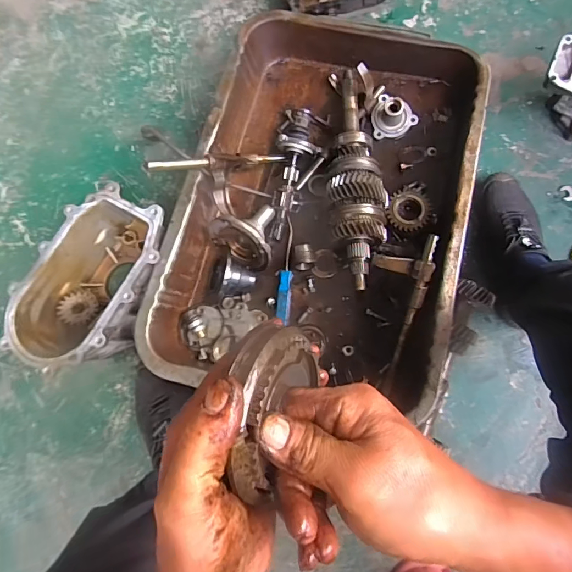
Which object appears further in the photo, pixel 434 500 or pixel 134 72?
pixel 134 72

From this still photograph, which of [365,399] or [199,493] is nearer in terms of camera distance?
[199,493]

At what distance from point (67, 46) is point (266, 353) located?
933 mm

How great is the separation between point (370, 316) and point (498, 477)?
0.981ft

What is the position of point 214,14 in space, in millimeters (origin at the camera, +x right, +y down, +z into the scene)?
(-145, -564, 821)

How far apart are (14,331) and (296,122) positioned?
0.53 metres

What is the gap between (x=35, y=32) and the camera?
0.88 metres

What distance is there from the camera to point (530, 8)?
701 mm

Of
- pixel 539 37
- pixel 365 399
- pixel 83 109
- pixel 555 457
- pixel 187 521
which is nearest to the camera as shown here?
pixel 187 521

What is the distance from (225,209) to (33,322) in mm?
326

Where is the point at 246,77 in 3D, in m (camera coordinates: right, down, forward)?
(-0.068, -0.376, 0.721)

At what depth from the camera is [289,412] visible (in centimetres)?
23.7

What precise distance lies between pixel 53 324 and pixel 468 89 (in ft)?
2.52

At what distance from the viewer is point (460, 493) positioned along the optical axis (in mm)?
208

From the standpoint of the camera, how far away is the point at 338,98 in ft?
2.60

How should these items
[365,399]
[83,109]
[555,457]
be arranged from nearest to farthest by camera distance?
[365,399] < [555,457] < [83,109]

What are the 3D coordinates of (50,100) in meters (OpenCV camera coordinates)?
(-0.460, -0.373, 0.847)

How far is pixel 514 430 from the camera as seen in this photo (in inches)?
24.62

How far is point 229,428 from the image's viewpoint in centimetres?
20.4

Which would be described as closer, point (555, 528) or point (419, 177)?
point (555, 528)

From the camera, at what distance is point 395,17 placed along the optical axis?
2.452 ft

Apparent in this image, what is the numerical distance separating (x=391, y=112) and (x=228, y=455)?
63.2 centimetres

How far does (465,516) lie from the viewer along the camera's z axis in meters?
0.20
